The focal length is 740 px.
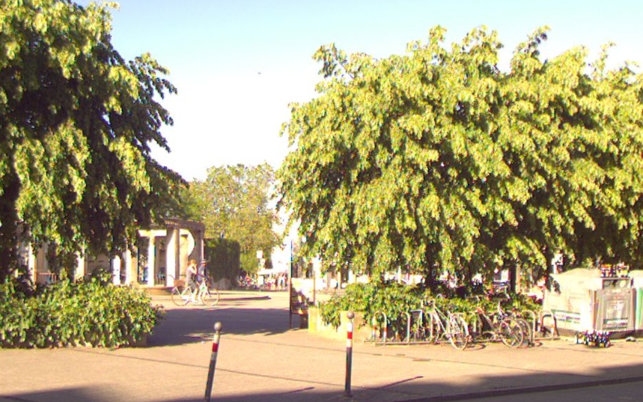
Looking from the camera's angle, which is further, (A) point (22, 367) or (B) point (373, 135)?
(B) point (373, 135)

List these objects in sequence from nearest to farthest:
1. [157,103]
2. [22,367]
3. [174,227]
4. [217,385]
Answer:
[217,385], [22,367], [157,103], [174,227]

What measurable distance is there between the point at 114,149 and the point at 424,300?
737 cm

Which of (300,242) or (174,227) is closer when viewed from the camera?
(300,242)

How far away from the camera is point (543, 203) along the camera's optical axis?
18.5 metres

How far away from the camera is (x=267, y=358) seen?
12278 mm

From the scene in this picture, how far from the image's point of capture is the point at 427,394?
385 inches

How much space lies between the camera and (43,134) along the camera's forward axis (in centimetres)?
1303

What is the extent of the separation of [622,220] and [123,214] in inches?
524

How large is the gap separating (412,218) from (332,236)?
1878 millimetres

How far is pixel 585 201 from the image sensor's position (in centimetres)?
1935

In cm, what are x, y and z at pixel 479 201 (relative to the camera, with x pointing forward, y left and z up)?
(1666, -342, -4)

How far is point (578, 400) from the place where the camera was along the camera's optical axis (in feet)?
30.5

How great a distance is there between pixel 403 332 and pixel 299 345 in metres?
2.78

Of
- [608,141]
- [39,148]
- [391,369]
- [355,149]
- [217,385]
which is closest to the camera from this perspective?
[217,385]

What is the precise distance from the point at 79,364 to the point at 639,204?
1524cm

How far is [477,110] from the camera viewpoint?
56.8 ft

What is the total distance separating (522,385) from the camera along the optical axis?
11.0 m

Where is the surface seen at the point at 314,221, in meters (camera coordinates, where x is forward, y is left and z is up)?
(17.82, 0.20, -0.50)

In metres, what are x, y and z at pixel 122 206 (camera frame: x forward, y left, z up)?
(13.77, 3.80, -0.11)

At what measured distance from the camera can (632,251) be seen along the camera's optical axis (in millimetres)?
20803

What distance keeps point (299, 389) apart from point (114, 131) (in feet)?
24.1

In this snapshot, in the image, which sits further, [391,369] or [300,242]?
[300,242]
